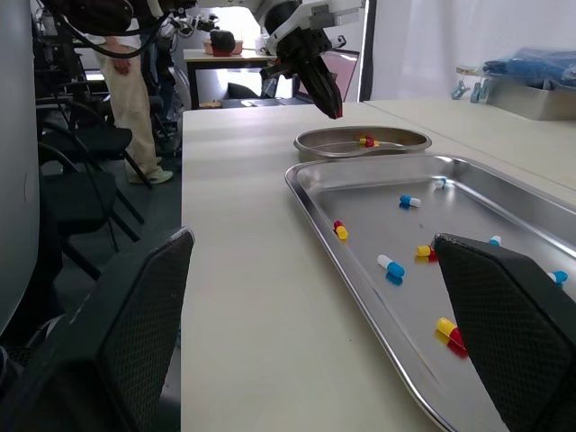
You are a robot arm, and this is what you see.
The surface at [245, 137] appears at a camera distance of 55.4 centimetres.
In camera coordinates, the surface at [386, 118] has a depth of 66.2 centimetres.
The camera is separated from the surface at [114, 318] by 5.9 centimetres.
